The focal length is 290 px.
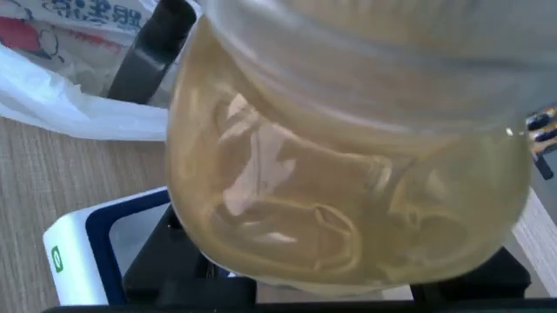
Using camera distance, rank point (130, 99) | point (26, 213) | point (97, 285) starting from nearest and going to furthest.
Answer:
point (97, 285), point (26, 213), point (130, 99)

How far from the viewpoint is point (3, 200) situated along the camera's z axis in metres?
0.22

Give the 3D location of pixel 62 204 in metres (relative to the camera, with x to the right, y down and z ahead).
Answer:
(-0.187, 0.044, 0.242)

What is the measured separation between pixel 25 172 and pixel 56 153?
2.8 centimetres

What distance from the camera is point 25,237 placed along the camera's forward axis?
0.22 meters

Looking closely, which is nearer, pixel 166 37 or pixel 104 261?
pixel 104 261

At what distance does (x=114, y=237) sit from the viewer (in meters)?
0.20

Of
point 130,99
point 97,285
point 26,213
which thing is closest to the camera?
point 97,285

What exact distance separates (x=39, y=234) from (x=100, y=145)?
0.318ft

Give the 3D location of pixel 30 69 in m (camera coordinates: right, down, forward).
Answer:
(-0.165, -0.057, 0.187)

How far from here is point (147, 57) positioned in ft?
0.83

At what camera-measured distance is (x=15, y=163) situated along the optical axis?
23.4 cm

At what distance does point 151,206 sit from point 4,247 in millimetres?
106

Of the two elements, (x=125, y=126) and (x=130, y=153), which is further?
(x=130, y=153)

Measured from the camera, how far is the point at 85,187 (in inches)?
10.24

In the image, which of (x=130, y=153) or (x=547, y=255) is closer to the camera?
(x=547, y=255)

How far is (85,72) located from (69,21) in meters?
0.06

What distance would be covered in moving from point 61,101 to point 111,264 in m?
0.12

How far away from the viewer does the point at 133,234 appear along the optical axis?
21.2 centimetres

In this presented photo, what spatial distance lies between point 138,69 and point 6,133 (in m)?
0.12

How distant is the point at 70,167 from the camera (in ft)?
0.85

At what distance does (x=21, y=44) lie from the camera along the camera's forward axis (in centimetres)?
27.4

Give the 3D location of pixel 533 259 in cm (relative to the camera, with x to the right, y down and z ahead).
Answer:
(19.7, 8.1, 21.6)
